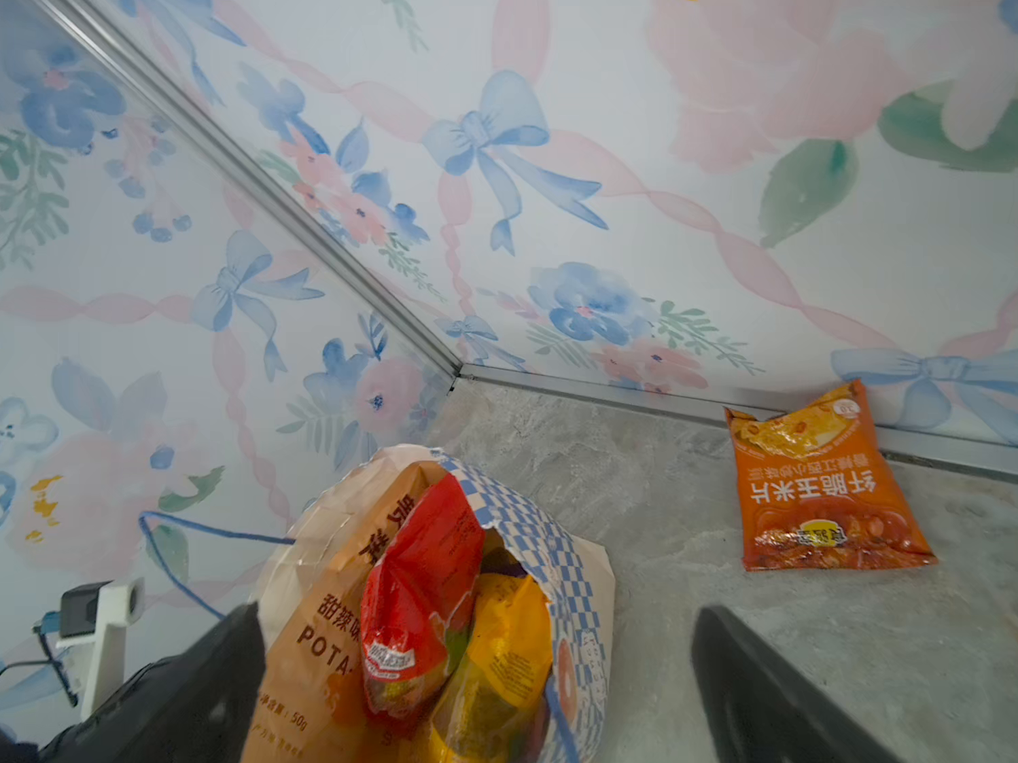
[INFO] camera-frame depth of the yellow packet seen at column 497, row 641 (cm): 32.7
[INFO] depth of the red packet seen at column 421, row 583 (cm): 34.1
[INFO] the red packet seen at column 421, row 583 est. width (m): 0.088
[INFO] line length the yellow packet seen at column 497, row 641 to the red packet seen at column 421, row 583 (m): 0.066
